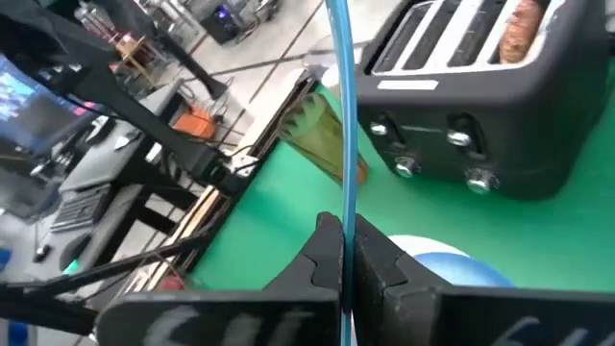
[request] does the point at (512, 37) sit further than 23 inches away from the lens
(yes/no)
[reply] no
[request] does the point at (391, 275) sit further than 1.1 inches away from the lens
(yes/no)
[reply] yes
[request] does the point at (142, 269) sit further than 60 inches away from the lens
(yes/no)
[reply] no
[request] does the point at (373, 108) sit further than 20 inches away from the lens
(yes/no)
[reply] no
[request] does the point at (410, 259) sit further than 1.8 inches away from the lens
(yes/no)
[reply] yes
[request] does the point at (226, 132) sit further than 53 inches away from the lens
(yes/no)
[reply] yes
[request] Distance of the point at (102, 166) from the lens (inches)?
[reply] 47.3 inches
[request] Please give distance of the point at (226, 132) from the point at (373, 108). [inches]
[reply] 112.0 inches
